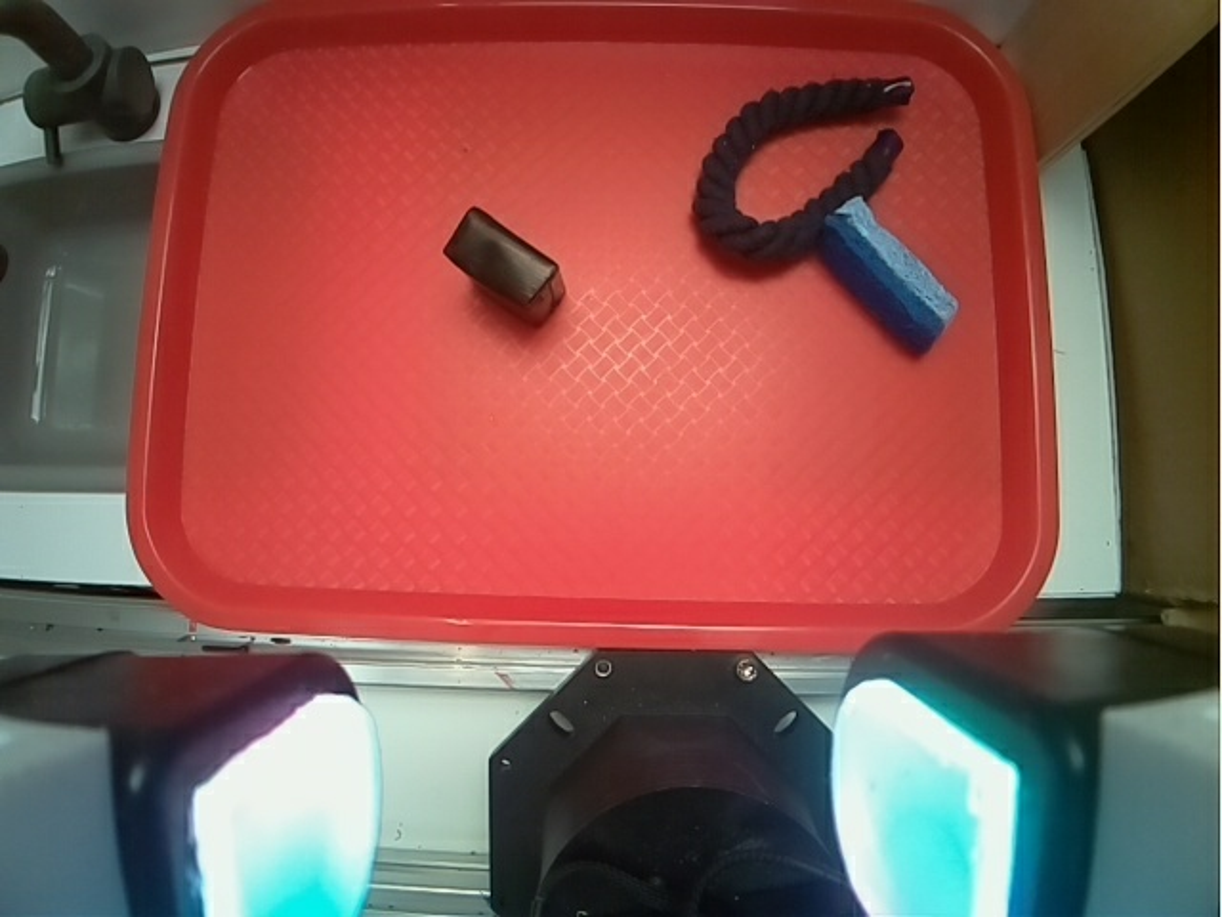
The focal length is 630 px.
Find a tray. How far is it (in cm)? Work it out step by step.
Location: (573, 593)
Edge pixels: (144, 326), (1047, 326)
Apparent size = 1047 - 144 = 903 px
Physical size ≈ 41.0 cm
Distance from the camera = focal length × physical size / apparent size = 630 × 41.0 / 903 = 28.6 cm
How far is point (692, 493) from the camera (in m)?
0.277
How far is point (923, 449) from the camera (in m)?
0.273
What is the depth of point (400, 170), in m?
0.293
